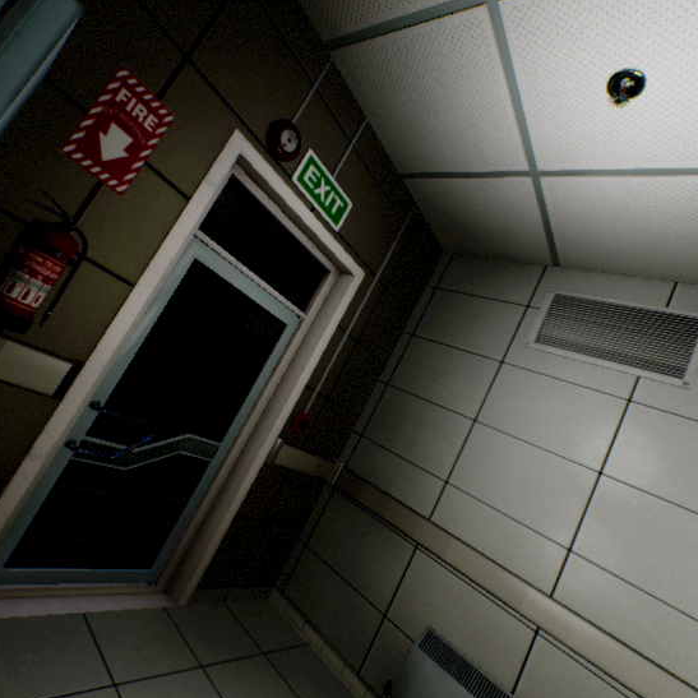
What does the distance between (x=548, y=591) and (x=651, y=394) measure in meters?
1.32

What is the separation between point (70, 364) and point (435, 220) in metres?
2.74

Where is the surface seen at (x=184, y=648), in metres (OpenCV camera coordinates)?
(-0.91, 1.66, 2.26)

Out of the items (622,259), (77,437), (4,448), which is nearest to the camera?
(4,448)

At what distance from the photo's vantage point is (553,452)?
105 inches

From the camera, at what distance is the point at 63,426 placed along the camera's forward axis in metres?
1.82

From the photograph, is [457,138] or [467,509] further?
[467,509]

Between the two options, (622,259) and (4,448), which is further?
(622,259)

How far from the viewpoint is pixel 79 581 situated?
2248mm

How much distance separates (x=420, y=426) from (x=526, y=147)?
2009mm

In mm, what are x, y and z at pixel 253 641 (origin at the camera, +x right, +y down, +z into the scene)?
(-620, 1881, 2643)

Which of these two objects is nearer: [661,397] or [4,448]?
[4,448]

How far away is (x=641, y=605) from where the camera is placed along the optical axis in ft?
7.11

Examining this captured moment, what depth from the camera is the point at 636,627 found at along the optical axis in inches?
84.5

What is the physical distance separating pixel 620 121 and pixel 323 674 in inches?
140

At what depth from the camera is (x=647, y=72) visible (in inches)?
64.9

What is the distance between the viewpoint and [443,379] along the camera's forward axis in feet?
10.7

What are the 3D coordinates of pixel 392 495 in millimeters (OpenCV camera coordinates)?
(324, 1102, 3097)

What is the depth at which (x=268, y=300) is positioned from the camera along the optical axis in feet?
8.77

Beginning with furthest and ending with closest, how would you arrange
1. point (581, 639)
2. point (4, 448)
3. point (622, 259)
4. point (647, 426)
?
point (622, 259)
point (647, 426)
point (581, 639)
point (4, 448)

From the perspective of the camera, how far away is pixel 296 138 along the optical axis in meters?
2.24

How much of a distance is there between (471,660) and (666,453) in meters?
1.64

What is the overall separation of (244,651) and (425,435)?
1.82m
